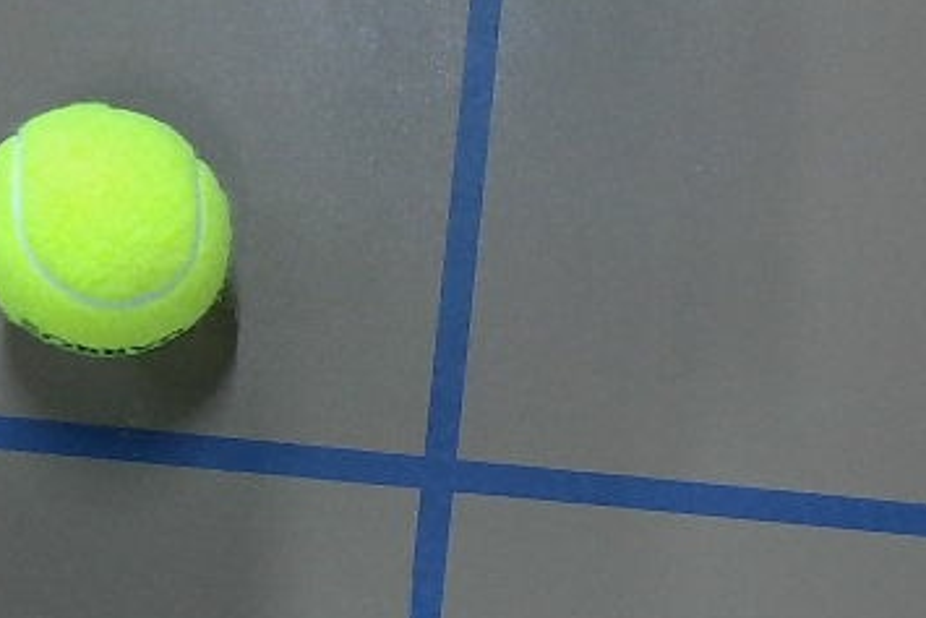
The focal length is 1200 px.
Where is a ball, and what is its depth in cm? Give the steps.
Location: (97, 220)
Edge pixels: (100, 105), (100, 353)
Size in the image = 353 − 105 = 248 px
Real size ≈ 6.5 cm
Distance = focal length × real size / size in the image = 1200 × 6.5 / 248 = 31.5 cm
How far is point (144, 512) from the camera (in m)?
0.363
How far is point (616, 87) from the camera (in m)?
0.379
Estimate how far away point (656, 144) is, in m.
0.379
